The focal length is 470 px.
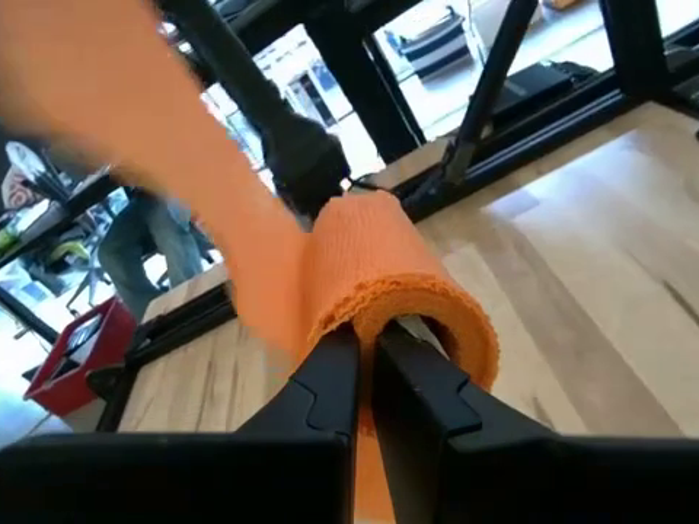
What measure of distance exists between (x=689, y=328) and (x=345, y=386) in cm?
34.5

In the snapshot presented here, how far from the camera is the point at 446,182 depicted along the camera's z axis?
0.570 m

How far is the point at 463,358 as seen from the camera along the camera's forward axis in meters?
0.106

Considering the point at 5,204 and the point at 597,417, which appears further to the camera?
the point at 5,204

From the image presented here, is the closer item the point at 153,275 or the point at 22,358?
the point at 153,275

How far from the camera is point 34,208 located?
236.8cm

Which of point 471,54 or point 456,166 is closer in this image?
point 456,166

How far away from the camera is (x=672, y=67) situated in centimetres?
52.2

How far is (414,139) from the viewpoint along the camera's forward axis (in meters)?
0.980

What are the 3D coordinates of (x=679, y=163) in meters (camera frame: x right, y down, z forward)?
(0.296, -0.088, 0.447)

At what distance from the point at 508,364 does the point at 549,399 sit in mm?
44

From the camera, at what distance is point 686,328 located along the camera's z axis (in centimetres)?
33.2

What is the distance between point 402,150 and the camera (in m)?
0.989

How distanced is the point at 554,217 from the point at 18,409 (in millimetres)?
3303

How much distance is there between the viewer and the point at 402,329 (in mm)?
101

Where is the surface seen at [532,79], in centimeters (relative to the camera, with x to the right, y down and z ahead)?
(24.2, -24.3, 64.8)

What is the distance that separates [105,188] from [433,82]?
229.4 centimetres

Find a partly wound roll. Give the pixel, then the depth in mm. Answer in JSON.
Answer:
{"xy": [383, 274], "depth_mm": 101}
